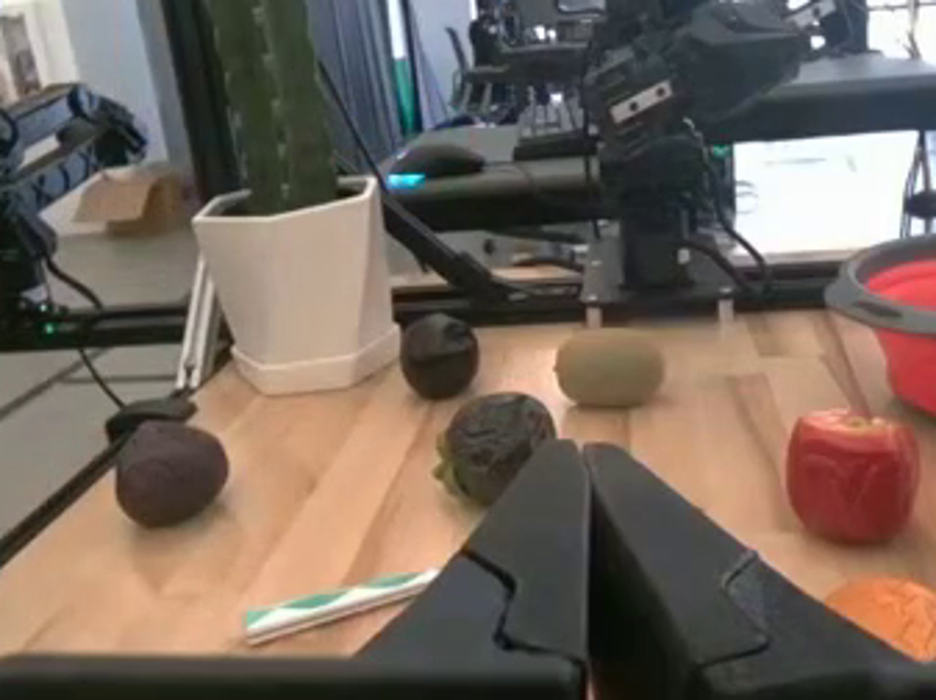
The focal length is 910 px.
Suppose the red fruit located at (x=851, y=456) was the goal and the gripper had been traveling to the right as the camera sees it. Has it overshot or stopped short? -> stopped short
If the dark fruit located at (x=170, y=456) tows the red fruit located at (x=851, y=456) behind it, which way is the pair heading in the image, right or left? -> left
To hide the dark fruit located at (x=170, y=456), which half of the photo should you cover, the right or left? -> left
